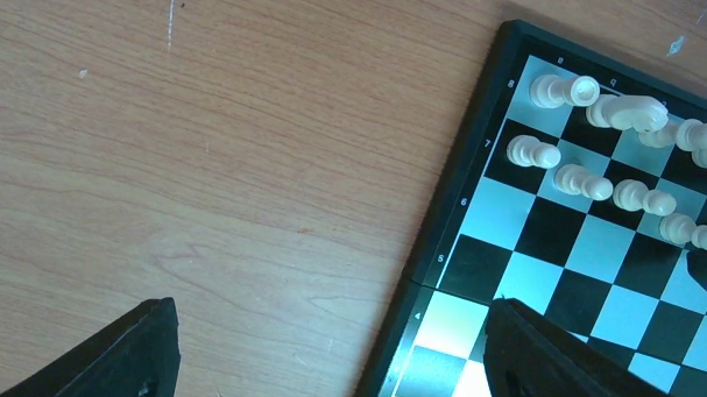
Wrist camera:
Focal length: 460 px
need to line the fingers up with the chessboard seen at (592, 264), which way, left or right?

right

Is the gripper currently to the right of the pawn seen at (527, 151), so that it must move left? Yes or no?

No.

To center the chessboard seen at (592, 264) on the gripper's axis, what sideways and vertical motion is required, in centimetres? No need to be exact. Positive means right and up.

[14, -8]

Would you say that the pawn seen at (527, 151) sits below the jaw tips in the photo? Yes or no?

No.

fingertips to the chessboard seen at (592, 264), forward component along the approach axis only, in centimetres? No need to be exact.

13

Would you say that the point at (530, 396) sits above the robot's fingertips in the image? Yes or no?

No.

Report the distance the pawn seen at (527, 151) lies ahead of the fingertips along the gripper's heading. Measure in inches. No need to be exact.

5

